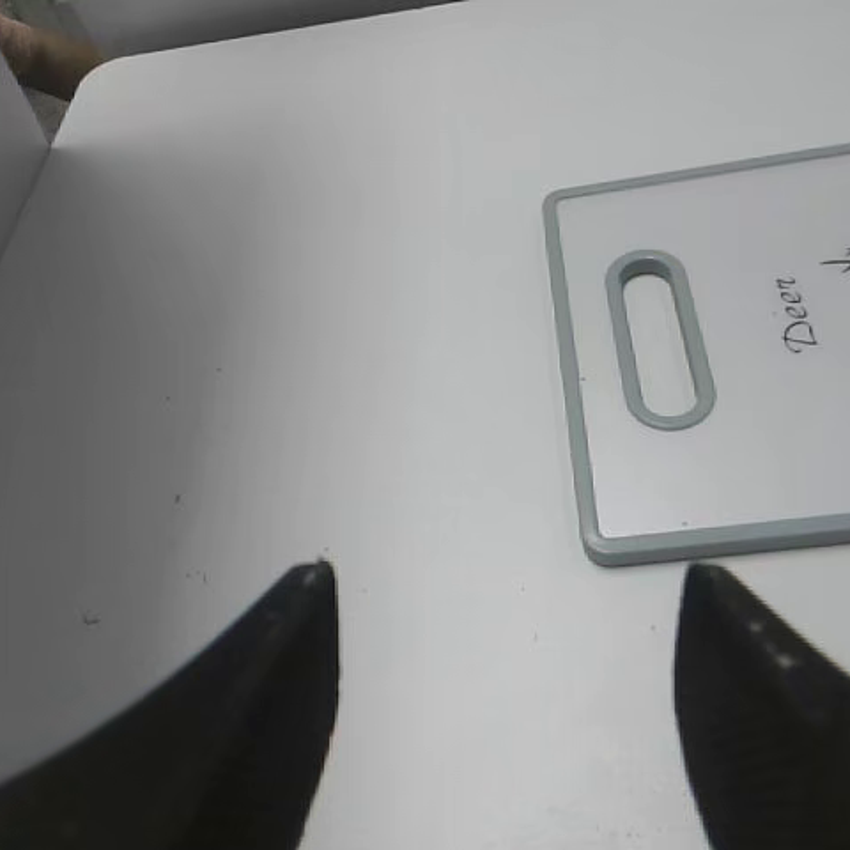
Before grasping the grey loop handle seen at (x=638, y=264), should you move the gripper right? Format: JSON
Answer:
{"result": true}
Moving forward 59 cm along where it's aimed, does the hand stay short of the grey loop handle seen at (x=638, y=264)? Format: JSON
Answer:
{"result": false}
